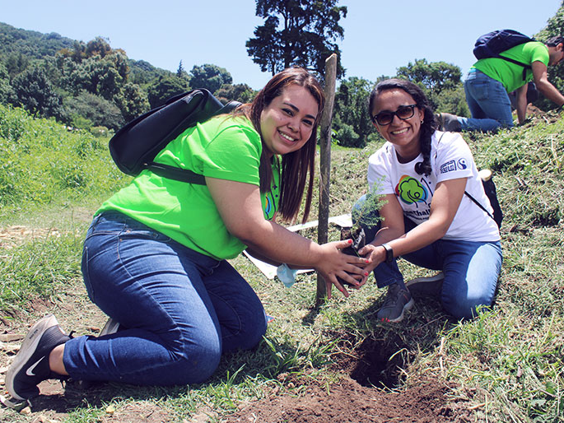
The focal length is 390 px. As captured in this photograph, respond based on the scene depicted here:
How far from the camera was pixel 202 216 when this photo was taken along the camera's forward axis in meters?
2.09

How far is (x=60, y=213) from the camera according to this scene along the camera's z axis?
18.3 feet

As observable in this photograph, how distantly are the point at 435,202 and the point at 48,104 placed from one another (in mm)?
47603

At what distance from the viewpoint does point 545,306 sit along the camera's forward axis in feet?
7.89

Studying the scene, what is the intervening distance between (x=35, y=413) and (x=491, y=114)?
18.9 feet

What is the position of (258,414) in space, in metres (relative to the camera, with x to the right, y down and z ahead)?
(-0.11, 0.94, 1.81)

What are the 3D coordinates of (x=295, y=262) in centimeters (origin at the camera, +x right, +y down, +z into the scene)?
(8, 28, 212)

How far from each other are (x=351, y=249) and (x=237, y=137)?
90 centimetres

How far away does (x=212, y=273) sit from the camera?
2397 mm

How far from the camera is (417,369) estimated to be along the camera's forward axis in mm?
2135

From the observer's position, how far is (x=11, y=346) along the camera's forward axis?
8.38 ft

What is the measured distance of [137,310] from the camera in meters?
1.96

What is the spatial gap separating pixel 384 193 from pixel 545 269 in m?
1.30

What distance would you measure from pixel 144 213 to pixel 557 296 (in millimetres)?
2569

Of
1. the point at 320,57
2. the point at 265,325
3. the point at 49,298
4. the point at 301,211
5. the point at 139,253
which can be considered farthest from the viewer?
the point at 320,57

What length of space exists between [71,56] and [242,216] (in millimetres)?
85740

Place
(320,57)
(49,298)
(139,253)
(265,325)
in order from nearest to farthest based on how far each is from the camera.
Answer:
(139,253) → (265,325) → (49,298) → (320,57)

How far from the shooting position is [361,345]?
2.43 meters

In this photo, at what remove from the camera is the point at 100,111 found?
45.0m

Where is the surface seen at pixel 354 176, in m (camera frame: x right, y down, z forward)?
(1.03, -0.50, 5.54)

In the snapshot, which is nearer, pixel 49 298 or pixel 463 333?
pixel 463 333

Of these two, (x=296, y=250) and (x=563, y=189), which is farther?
(x=563, y=189)

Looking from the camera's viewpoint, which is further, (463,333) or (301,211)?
(301,211)
